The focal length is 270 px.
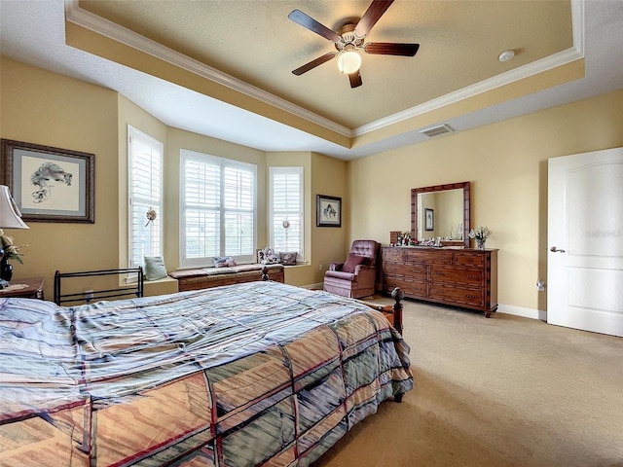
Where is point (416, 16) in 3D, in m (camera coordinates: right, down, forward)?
(0.94, -1.94, 2.38)

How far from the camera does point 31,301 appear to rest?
5.29 ft

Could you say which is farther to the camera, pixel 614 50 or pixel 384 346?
pixel 614 50

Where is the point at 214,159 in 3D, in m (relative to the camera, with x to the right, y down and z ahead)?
(-1.72, -1.32, 4.73)

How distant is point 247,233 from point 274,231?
54 centimetres

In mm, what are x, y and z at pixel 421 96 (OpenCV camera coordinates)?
(1556, -1944, 3791)

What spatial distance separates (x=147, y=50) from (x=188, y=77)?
424mm

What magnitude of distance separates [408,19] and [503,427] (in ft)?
10.7

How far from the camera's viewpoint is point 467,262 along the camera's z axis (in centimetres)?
390

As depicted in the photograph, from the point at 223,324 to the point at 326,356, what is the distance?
63 cm

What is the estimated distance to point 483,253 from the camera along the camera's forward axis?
3746 mm

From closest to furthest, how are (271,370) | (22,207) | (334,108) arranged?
1. (271,370)
2. (22,207)
3. (334,108)

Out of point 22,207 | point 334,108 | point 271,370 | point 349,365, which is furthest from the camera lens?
point 334,108

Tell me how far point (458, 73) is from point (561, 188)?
1.95 metres

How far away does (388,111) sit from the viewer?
14.0 feet

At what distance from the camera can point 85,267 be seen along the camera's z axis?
2.90m

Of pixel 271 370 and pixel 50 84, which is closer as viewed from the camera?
pixel 271 370

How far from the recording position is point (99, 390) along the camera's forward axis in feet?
2.90

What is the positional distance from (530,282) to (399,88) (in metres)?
3.24

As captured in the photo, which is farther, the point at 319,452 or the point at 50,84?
the point at 50,84

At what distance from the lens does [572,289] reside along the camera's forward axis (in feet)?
10.8

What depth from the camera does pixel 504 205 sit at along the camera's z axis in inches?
157

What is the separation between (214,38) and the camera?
8.71 feet
